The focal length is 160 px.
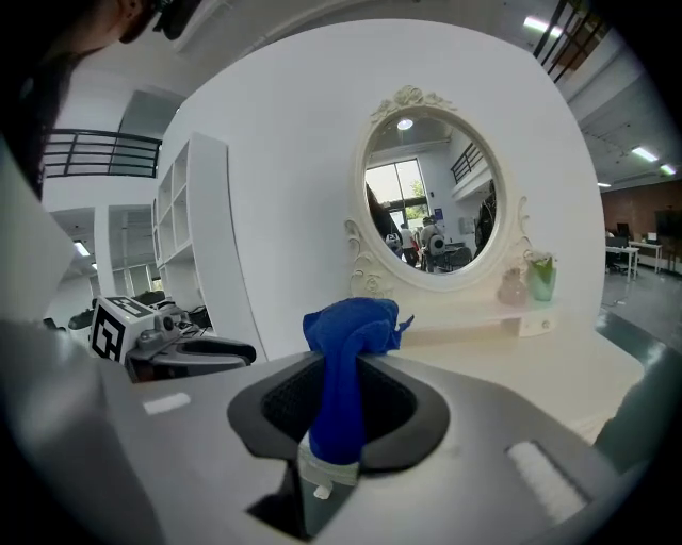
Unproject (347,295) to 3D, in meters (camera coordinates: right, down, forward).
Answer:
(0.025, 0.091, 0.640)

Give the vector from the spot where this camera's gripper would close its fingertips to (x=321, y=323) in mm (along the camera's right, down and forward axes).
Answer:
(-8, -15, 12)

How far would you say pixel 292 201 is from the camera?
2.138 feet

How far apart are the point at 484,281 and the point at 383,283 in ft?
1.116

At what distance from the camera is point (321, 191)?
0.595 meters

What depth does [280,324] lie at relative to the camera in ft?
2.650

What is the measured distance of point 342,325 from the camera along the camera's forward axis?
0.372ft

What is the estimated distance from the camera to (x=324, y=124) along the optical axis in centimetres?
51.5

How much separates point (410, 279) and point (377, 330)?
0.427 m

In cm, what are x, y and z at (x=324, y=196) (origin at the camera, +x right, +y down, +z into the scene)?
(-6.8, -30.1, 59.6)

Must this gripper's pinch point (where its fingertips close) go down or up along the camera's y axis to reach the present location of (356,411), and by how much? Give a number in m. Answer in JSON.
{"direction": "down", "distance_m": 0.043}

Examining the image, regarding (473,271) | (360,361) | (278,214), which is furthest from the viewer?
(278,214)

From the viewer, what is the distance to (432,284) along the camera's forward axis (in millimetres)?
470

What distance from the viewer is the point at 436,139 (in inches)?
16.36

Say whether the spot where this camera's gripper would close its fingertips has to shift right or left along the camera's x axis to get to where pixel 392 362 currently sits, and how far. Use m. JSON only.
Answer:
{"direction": "right", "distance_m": 0.037}

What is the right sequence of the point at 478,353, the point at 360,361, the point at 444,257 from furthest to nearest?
the point at 444,257
the point at 478,353
the point at 360,361

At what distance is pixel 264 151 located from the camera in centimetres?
65.2

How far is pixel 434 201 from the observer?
1.529 ft

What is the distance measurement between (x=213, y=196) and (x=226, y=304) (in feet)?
1.950

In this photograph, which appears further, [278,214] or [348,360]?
[278,214]

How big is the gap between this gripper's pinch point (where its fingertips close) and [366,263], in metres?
0.449

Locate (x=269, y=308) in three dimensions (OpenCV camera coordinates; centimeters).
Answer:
(-39.3, 19.2, 81.9)

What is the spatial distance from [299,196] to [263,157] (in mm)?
336

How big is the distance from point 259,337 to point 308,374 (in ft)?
3.314

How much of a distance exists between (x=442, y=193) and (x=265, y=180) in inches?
30.06

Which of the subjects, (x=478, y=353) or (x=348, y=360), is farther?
(x=478, y=353)
